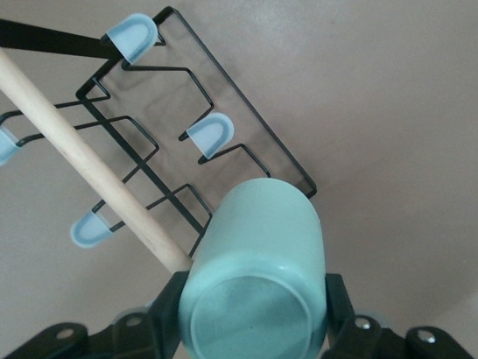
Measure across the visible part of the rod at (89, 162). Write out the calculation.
True size ≈ 1.3 cm
Edges: (78, 173), (97, 156)
Size in the image = sqrt((97 - 78)^2 + (173 - 156)^2) = 25 px
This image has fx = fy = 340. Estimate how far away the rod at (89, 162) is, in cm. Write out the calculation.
Distance = focal length * true size / size in the image = 340 * 1.3 / 25 = 17.7 cm
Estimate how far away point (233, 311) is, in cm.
11.8
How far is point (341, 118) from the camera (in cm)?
33.7
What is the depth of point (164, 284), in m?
0.392
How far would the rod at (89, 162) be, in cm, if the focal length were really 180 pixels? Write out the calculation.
Distance = focal length * true size / size in the image = 180 * 1.3 / 25 = 9.4 cm
